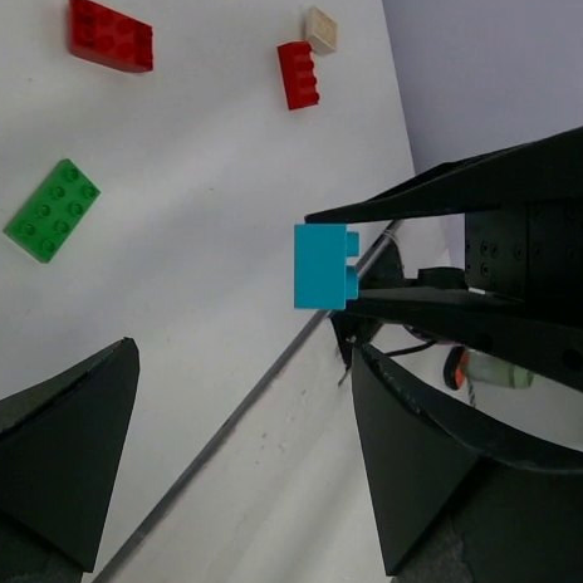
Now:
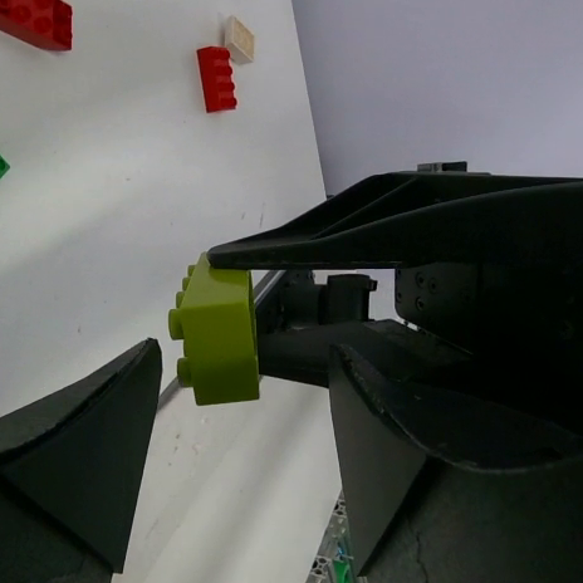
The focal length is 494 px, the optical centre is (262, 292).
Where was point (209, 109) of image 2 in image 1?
[291, 107]
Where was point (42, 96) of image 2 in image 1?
[127, 118]
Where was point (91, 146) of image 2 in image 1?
[175, 161]
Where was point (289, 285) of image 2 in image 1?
[377, 280]
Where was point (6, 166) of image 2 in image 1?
[97, 192]
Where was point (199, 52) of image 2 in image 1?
[279, 49]
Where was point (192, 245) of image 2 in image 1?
[276, 248]
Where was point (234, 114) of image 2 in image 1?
[317, 109]
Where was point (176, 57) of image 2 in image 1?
[257, 58]
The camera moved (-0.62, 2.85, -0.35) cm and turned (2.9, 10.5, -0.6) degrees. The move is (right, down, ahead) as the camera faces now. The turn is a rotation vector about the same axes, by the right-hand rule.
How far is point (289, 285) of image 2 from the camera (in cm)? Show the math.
In image 1: (377, 280)
Lens distortion: small
Without the rotation = (377, 280) rotated by (-2.9, -10.5, 0.6) degrees = (284, 306)
Shift in y = 306 - 285 = 21 px
Pixels from centre = 306 - 292 = 14 px
Depth = (focal length * move down - pixels from centre * move ahead) / shift = (494 * 2.85 - 14 * (-0.35)) / 21 = (1407.9 - (-4.9)) / 21 = 1412.8 / 21 = 67.3 cm
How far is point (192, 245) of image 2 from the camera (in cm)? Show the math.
In image 1: (276, 248)
Lens distortion: small
Without the rotation = (276, 248) rotated by (-2.9, -10.5, 0.6) degrees = (185, 272)
Shift in y = 272 - 245 = 27 px
Pixels from centre = 272 - 292 = -20 px
Depth = (focal length * move down - pixels from centre * move ahead) / shift = (494 * 2.85 - (-20) * (-0.35)) / 27 = (1407.9 - 7) / 27 = 1400.9 / 27 = 51.9 cm
